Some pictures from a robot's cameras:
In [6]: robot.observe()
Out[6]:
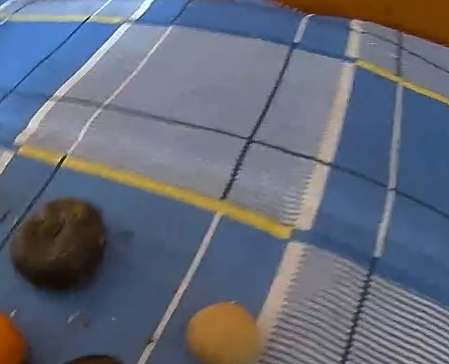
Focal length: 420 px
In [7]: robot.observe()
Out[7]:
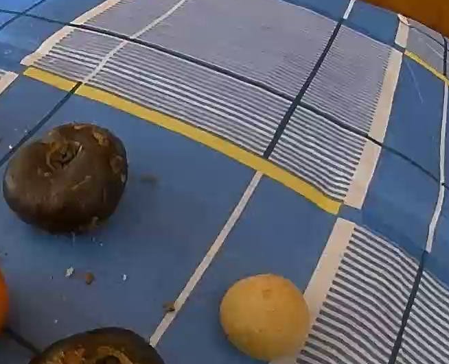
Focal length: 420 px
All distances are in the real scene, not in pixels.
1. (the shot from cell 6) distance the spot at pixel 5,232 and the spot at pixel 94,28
20.2 cm.
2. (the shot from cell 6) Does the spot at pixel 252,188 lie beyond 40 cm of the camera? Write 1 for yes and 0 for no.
0
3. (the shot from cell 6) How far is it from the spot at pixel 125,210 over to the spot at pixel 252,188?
6.4 cm.
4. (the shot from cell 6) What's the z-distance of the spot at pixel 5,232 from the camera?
19.5 cm.
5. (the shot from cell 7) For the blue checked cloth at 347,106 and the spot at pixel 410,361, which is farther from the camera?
The blue checked cloth at 347,106.
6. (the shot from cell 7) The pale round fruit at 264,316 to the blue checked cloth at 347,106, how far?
13.2 cm.
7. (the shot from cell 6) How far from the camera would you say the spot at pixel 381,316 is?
16.8 cm.
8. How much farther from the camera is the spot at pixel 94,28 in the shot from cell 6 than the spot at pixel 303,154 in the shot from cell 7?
14.2 cm.
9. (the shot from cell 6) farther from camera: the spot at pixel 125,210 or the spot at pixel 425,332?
The spot at pixel 125,210.
